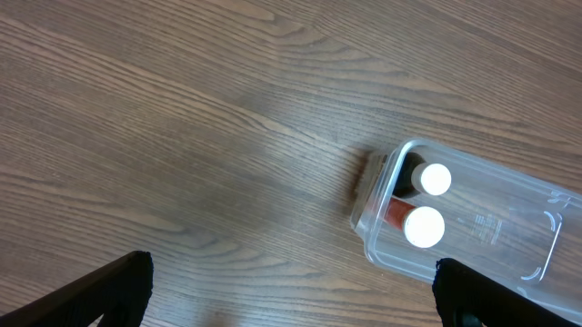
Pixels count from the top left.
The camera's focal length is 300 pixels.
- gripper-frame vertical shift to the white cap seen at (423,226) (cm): 8 down
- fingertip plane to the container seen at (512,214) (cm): 27
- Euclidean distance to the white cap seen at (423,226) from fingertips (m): 0.18
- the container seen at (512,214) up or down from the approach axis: down
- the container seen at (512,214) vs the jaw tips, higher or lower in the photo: higher
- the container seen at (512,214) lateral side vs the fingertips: right
